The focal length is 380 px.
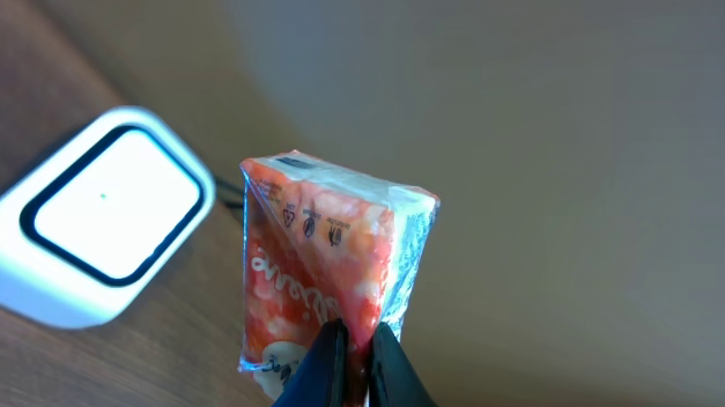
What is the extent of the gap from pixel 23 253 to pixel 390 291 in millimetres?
208

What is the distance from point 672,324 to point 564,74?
296 millimetres

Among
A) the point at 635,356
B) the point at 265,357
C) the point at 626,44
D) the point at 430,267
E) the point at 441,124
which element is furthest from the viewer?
the point at 635,356

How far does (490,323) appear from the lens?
17.44 inches

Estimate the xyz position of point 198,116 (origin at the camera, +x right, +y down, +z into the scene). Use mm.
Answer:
(-134, -71, 303)

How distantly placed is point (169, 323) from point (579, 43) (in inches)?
14.20

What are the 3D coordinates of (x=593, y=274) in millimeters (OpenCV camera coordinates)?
(202, 62, 329)

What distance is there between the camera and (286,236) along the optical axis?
0.095 metres

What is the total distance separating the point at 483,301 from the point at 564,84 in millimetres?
265

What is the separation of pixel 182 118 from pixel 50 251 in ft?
0.488

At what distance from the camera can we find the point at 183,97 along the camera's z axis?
0.292 metres

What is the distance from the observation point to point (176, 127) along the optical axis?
1.047 ft

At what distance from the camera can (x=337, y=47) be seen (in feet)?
0.756

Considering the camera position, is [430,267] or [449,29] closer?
[449,29]

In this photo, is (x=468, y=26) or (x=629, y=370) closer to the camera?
(x=468, y=26)

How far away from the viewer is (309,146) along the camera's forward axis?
0.300 meters

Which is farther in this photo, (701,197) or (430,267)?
(430,267)

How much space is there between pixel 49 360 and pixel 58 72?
0.660ft

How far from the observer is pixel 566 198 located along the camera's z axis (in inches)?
10.69

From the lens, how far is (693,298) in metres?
0.318

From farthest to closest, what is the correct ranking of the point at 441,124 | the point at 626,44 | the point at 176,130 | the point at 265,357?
the point at 176,130 > the point at 441,124 > the point at 626,44 > the point at 265,357

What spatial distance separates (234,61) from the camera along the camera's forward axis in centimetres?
25.6

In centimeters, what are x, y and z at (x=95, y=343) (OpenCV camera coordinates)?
(-19.5, 10.3, 26.9)
